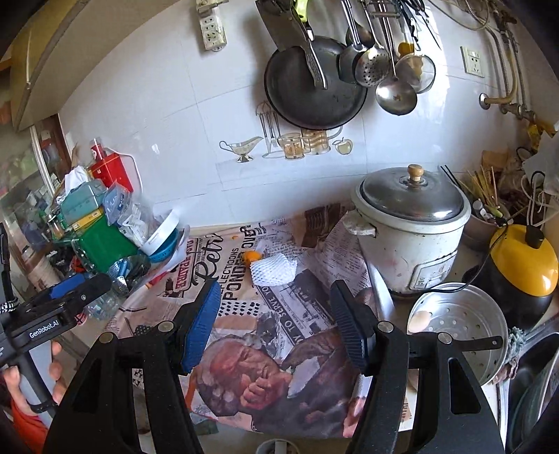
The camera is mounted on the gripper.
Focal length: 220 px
> Depth reading at pixel 304,124?
approx. 47.4 centimeters
> Depth reading at pixel 418,309?
approx. 31.7 centimeters
> Depth reading at pixel 442,158?
approx. 45.6 centimeters
> Depth reading at pixel 226,373?
approx. 35.0 centimeters
> Depth reading at pixel 251,233?
approx. 73.4 centimeters
